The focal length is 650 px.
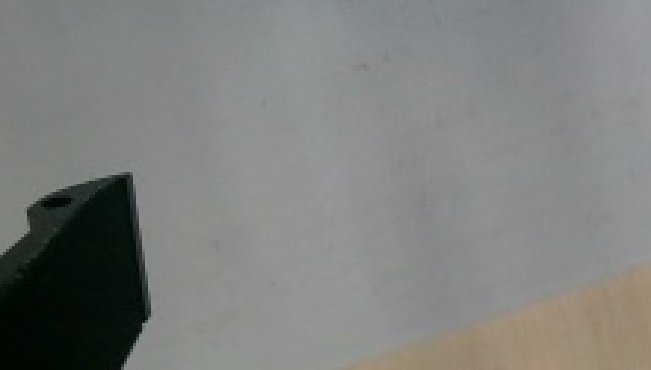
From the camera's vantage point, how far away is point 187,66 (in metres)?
0.252

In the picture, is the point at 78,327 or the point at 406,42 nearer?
the point at 78,327

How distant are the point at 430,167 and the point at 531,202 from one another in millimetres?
45

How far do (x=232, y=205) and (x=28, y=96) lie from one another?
88 mm

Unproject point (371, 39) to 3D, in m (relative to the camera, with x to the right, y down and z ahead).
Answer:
(0.018, -0.057, 0.250)

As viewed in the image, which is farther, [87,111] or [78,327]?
[87,111]

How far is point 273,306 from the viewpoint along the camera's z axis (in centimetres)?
27.0

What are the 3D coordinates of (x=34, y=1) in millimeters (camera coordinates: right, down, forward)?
(-109, -69, 247)

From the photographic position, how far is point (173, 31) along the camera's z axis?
0.249m

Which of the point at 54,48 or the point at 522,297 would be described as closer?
the point at 54,48

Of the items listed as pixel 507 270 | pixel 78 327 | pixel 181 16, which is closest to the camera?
pixel 78 327

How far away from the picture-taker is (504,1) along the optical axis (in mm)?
248

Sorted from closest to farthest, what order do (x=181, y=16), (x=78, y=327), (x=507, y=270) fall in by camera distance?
(x=78, y=327) → (x=181, y=16) → (x=507, y=270)

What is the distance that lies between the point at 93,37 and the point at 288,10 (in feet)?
0.246

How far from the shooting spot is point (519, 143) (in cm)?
25.8

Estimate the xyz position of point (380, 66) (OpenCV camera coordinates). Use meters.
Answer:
(0.022, -0.047, 0.252)

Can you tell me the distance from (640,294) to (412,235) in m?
0.104

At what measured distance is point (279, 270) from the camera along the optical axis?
0.268 meters

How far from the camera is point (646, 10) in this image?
248 millimetres

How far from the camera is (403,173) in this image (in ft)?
0.854

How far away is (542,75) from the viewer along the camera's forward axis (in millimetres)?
253

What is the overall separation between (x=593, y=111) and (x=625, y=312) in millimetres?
90

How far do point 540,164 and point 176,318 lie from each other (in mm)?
162
